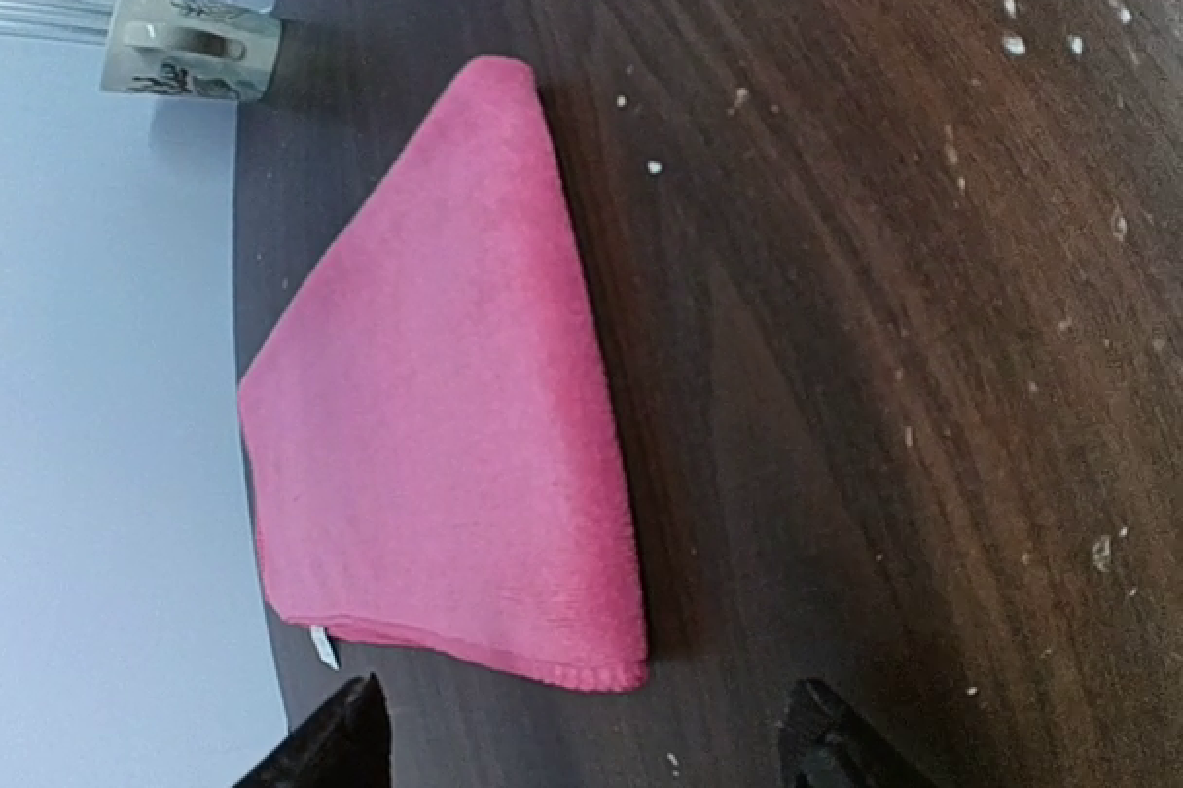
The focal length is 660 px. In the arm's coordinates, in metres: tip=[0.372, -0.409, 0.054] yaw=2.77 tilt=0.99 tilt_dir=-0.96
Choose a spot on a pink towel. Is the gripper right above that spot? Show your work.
Pink towel: at (429, 409)
Where the gripper would land: (738, 661)
Gap right in the picture: about -0.092 m
Gap up in the picture: about 0.050 m
Picture right, in the arm's axes = (cos(yaw), sin(yaw)) = (cos(2.77), sin(2.77)) = (-0.932, 0.363)
Picture up, in the arm's axes = (-sin(yaw), cos(yaw)) = (-0.363, -0.932)
Move = gap right * picture right + gap up * picture up = -0.092 * (-0.932, 0.363) + 0.050 * (-0.363, -0.932) = (0.068, -0.080) m
Goal = tip + move = (0.372, -0.409) + (0.068, -0.080) = (0.440, -0.489) m
Length of the move = sqrt(0.068^2 + (-0.080)^2) = 0.105 m
Lined up (within 0.02 m)? 0.105 >= 0.02, so no
